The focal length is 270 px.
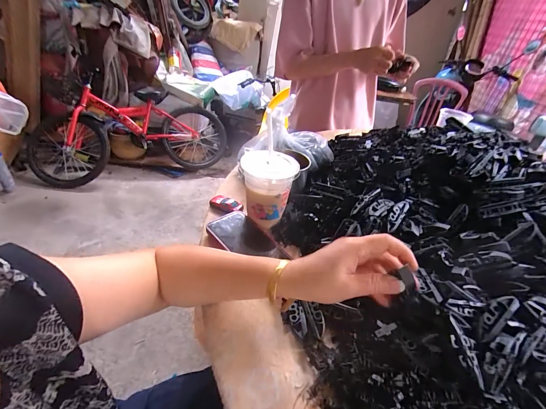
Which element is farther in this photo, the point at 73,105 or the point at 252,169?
the point at 73,105

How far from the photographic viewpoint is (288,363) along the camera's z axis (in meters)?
0.32

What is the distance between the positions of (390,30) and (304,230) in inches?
35.33

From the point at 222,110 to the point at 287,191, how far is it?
77.50 inches

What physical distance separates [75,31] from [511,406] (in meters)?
2.18

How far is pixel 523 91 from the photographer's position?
2.10 meters

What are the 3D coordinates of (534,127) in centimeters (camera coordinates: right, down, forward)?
(149.2, -44.1, 155.5)

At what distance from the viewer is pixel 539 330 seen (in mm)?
314

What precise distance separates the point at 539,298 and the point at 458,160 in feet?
0.82

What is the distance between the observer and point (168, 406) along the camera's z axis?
44.4cm

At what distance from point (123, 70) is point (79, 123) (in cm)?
41.5

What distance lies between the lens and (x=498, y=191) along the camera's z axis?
45.4 cm

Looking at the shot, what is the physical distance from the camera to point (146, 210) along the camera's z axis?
64.42 inches

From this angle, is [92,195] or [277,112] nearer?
[277,112]

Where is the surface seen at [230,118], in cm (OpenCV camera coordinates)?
(-34.7, -71.1, 224.3)

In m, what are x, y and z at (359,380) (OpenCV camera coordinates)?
(0.092, 0.187, 0.289)

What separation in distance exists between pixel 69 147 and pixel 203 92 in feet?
2.95

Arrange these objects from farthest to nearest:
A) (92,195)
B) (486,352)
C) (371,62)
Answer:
1. (92,195)
2. (371,62)
3. (486,352)

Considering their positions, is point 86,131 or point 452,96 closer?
point 86,131

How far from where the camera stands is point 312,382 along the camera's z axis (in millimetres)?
302

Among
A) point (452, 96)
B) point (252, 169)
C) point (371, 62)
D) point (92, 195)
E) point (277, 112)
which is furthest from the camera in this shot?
point (452, 96)

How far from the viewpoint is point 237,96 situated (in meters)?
2.13

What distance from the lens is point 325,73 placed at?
0.87 metres
